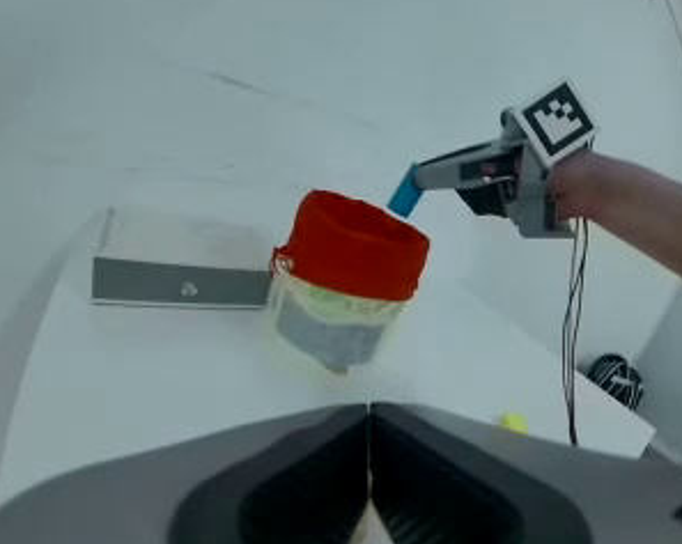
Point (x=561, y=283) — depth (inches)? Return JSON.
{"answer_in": 46.3}

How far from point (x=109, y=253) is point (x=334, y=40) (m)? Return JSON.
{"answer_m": 0.452}

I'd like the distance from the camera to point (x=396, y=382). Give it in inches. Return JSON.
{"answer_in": 17.9}

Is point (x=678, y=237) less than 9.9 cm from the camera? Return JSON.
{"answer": false}

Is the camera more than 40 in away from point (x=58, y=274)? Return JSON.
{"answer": false}

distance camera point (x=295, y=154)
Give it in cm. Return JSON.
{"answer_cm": 55.2}

